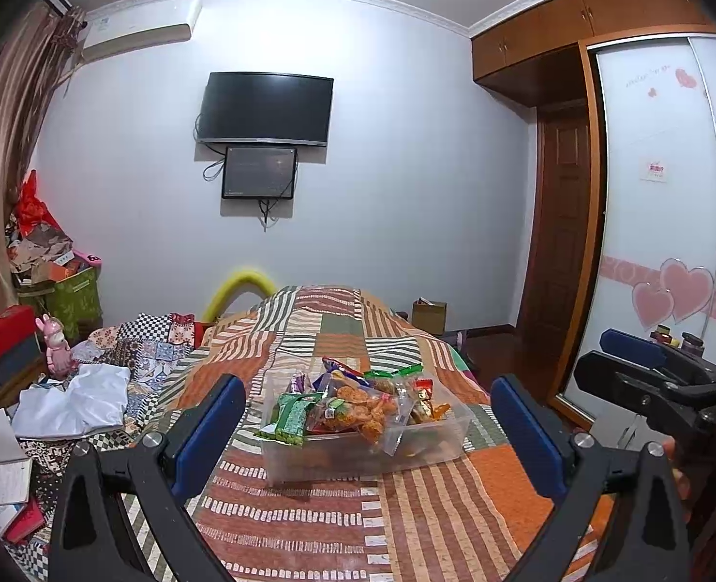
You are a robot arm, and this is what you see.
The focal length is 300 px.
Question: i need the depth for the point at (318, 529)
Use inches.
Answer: 8.7

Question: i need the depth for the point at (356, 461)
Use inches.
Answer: 11.8

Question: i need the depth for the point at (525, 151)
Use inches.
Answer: 78.2

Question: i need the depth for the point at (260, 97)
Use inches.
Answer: 51.1

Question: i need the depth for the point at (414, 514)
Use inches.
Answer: 9.4

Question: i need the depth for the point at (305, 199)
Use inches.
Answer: 63.3

